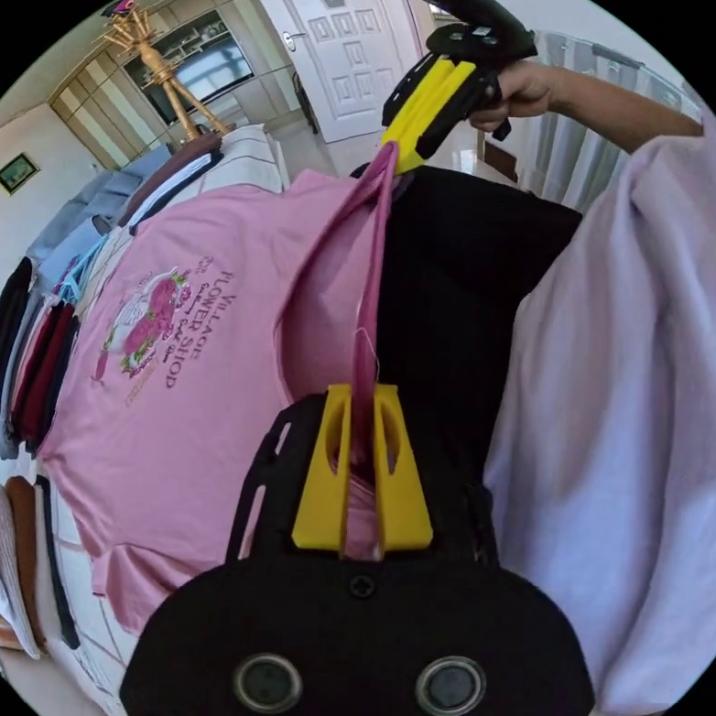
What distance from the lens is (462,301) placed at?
0.711ft

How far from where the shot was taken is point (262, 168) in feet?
1.618

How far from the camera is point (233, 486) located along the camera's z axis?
16.1 cm

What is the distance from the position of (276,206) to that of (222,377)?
26.5 cm

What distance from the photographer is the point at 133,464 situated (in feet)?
0.584

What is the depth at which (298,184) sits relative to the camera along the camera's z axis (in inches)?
13.47

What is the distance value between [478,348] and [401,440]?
138mm

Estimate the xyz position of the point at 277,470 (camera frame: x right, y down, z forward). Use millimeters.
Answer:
(-26, 36, 75)

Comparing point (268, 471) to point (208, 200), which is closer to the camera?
point (268, 471)

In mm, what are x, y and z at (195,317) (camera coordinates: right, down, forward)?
(-171, -48, 242)

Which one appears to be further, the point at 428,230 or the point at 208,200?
the point at 208,200

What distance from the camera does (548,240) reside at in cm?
21.8

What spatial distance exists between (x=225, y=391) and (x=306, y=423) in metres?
0.138

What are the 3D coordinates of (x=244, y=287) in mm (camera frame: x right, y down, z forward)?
(-120, -77, 255)

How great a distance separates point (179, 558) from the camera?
0.441 feet

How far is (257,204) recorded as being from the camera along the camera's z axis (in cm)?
34.6

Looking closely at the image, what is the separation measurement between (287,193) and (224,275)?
0.174 metres

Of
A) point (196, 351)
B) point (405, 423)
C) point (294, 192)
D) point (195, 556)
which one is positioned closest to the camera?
point (405, 423)

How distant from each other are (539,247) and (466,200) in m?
0.103

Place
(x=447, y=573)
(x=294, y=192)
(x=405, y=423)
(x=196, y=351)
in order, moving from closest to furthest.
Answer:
(x=447, y=573) → (x=405, y=423) → (x=196, y=351) → (x=294, y=192)

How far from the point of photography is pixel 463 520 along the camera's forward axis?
6.0 cm

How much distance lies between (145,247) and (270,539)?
597 mm
